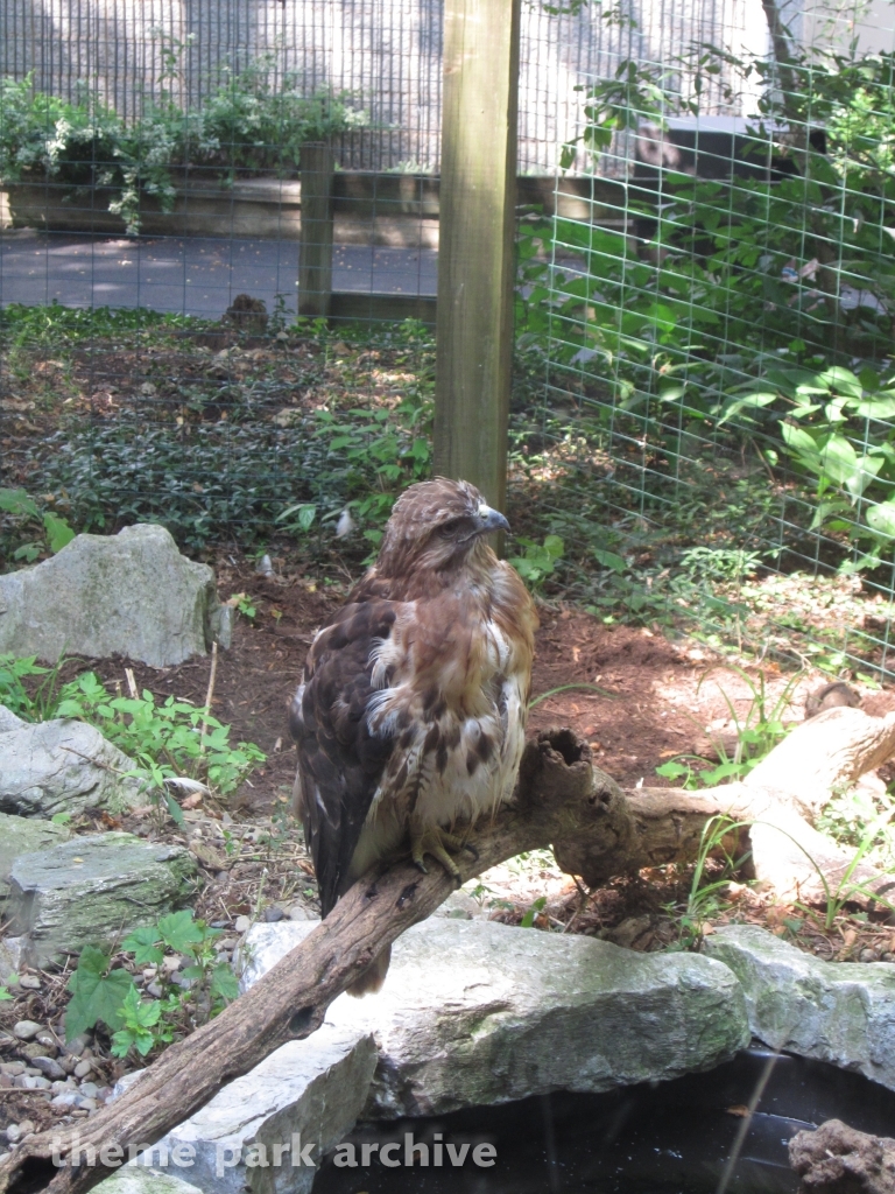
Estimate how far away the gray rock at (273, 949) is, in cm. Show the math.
Endpoints: (240, 991), (319, 920)
Actual size ≈ 27.6 cm
Apparent size = √((319 - 240)² + (991 - 920)²) = 106 px
Focal length ≈ 1220 px
Depth = focal length × actual size / apparent size = 1220 × 27.6 / 106 = 317.7 cm
